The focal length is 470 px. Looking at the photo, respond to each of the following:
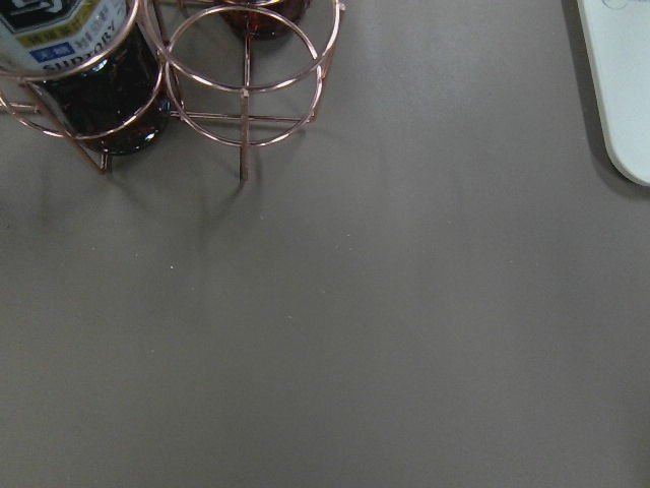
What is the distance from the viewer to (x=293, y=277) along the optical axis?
1.013 ft

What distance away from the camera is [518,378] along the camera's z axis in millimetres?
319

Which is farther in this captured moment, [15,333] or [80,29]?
[15,333]

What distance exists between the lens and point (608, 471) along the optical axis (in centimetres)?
31.6

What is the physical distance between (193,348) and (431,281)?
16.1 cm

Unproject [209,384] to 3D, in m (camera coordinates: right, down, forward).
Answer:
(-0.070, 0.084, 0.288)

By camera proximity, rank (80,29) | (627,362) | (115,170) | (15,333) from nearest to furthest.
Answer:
(80,29) → (15,333) → (115,170) → (627,362)

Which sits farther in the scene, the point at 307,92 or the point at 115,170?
the point at 307,92

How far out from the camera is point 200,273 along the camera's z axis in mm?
300

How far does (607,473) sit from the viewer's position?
316mm

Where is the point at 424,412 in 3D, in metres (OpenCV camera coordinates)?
(0.064, 0.107, 0.305)

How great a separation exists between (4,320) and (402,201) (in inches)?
10.22

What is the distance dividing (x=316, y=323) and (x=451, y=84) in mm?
206

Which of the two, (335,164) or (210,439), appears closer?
(210,439)

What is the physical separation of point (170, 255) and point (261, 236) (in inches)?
2.31

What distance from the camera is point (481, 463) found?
0.304 metres

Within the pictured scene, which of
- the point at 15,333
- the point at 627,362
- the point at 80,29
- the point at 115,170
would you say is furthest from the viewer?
the point at 627,362

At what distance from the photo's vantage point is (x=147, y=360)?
0.934 feet

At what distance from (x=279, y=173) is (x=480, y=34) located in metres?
0.199

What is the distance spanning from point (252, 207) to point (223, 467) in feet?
0.526

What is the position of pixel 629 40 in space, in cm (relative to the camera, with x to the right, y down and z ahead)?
(24.8, -16.9, 38.4)

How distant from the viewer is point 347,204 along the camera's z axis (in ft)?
1.064

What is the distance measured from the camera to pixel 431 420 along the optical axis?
305 mm
